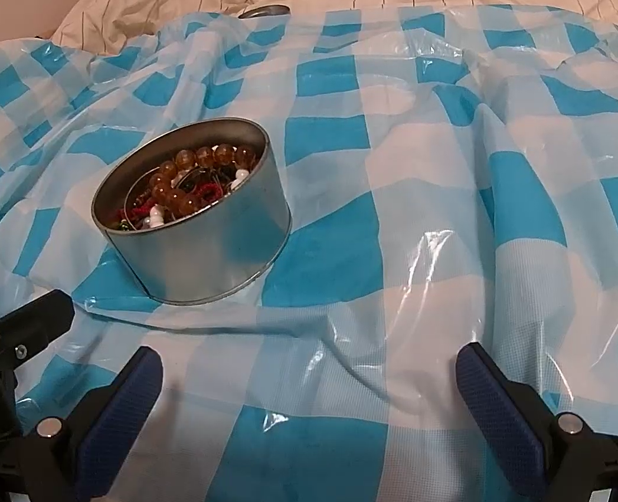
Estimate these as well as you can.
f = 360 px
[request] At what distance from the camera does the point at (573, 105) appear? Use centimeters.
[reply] 17
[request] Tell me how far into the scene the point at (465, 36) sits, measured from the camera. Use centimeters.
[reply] 34
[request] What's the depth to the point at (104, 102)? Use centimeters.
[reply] 29
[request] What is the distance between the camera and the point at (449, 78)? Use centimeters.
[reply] 28
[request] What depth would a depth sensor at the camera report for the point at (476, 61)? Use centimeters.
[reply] 27
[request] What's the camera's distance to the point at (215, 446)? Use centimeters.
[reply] 12
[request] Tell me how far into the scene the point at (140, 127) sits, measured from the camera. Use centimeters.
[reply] 29
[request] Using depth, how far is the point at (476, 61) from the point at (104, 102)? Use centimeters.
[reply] 35
